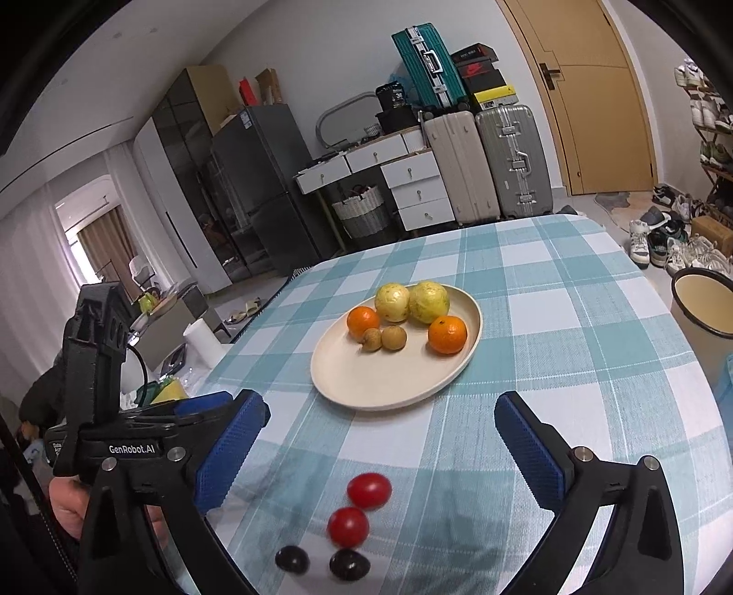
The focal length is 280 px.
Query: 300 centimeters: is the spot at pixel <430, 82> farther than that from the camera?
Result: No
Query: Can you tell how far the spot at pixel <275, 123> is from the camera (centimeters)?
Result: I'd estimate 167.6 centimeters.
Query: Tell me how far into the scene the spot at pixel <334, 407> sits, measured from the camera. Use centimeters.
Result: Depth: 28.3 centimeters.
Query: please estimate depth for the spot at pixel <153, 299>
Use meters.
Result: The camera is 1.134 meters from the spot at pixel <153, 299>.
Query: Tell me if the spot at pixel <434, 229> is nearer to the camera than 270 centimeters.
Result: Yes
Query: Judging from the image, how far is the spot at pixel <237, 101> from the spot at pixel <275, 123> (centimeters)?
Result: About 76.0 centimeters, straight-line.
